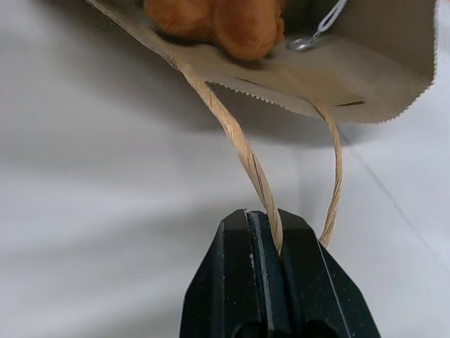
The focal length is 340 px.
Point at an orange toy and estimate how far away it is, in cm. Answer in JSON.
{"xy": [233, 15], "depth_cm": 16.6}
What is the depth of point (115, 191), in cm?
14.4
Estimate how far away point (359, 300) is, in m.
0.062
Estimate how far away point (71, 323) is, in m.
0.114
